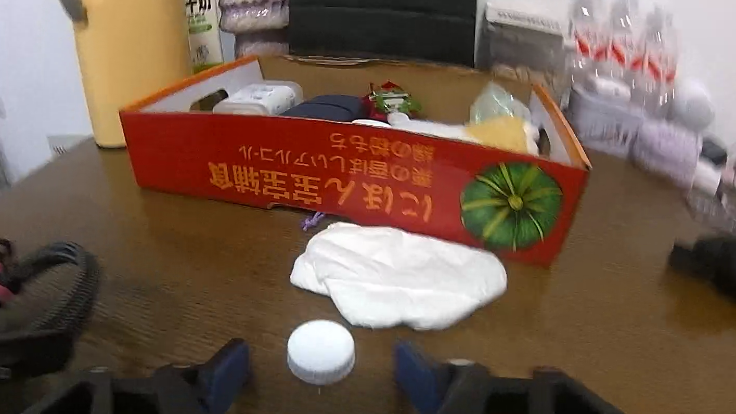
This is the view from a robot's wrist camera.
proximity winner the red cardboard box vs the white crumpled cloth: The white crumpled cloth
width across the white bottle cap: 29 millimeters
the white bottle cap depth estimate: 160 millimeters
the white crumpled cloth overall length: 107 millimeters
